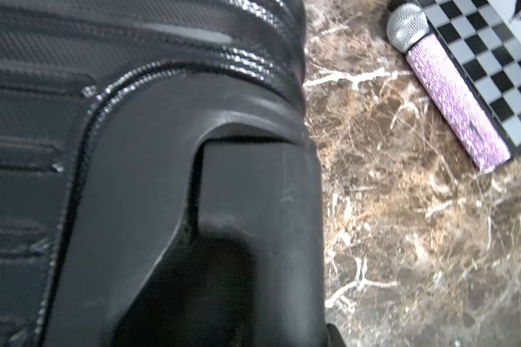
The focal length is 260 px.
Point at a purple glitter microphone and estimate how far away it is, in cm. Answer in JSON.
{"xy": [408, 29], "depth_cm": 35.7}
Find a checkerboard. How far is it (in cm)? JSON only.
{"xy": [515, 93], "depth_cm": 36.5}
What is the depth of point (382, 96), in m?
0.360
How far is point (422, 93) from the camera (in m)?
0.374
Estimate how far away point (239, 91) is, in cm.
7.6
